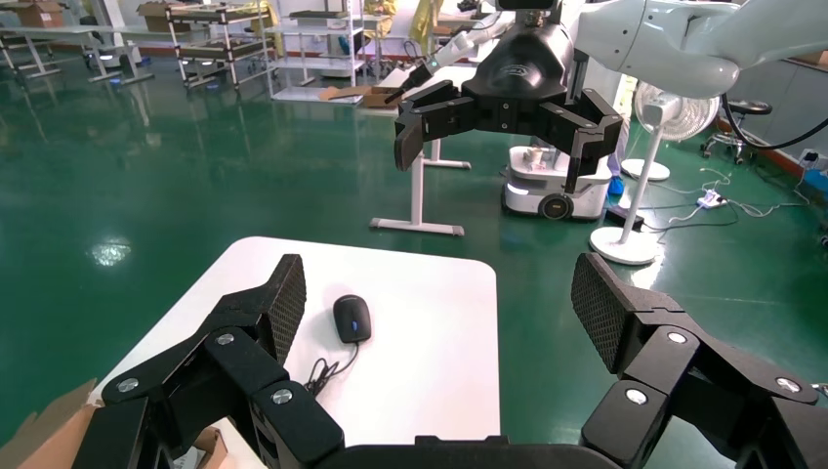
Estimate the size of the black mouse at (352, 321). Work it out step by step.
Physical size ≈ 7.6 cm
Edges: (346, 295), (358, 342)
Size in pixels = √((358 − 346)² + (342 − 295)²) = 49 px
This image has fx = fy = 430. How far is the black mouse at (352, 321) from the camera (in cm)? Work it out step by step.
Distance = focal length × physical size / size in pixels = 430 × 7.6 / 49 = 66.7 cm
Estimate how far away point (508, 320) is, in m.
1.411
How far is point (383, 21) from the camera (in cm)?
385.4
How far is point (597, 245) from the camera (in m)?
1.677
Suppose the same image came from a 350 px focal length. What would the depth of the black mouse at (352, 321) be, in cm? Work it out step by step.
Distance = focal length × physical size / size in pixels = 350 × 7.6 / 49 = 54.3 cm
